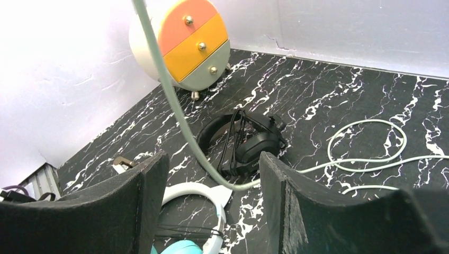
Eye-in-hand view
the black headset distance (gripper tips) = 27.8 centimeters
